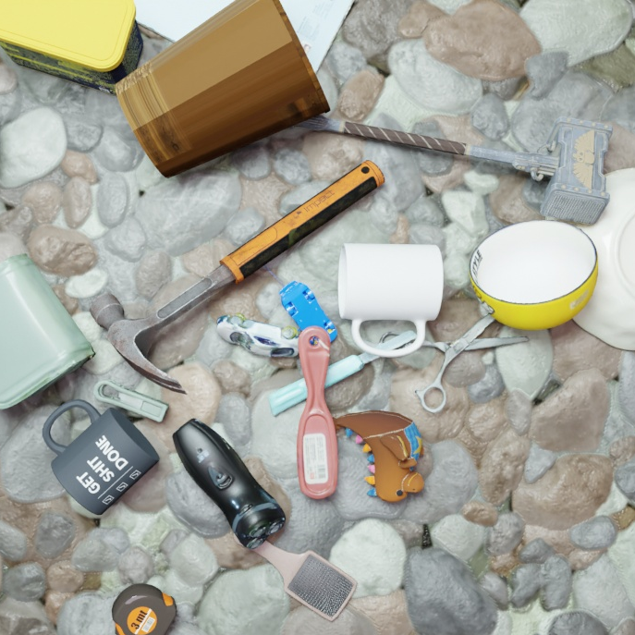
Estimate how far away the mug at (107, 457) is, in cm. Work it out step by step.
Edges: (56, 408), (129, 489)
Real size parallel to the image plane ≈ 10.5 cm
Size in the image = √((129 − 56)² + (489 − 408)²) = 109 px
Focal length ≈ 850 px
Distance = focal length × real size ÷ size in the image = 850 × 10.5 ÷ 109 = 81.9 cm
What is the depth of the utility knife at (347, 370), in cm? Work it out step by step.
Edges: (269, 407), (412, 330)
Real size parallel to the image plane ≈ 16.3 cm
Size in the image = √((412 − 269)² + (407 − 330)²) = 162 px
Distance = focal length × real size ÷ size in the image = 850 × 16.3 ÷ 162 = 85.5 cm
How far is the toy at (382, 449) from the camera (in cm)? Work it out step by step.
Edges: (385, 411), (385, 501)
Real size parallel to the image plane ≈ 9.1 cm
Size in the image = 501 − 411 = 90 px
Distance = focal length × real size ÷ size in the image = 850 × 9.1 ÷ 90 = 85.9 cm
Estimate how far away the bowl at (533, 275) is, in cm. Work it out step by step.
Edges: (470, 275), (597, 275)
Real size parallel to the image plane ≈ 12.4 cm
Size in the image = 597 − 470 = 127 px
Distance = focal length × real size ÷ size in the image = 850 × 12.4 ÷ 127 = 83.0 cm
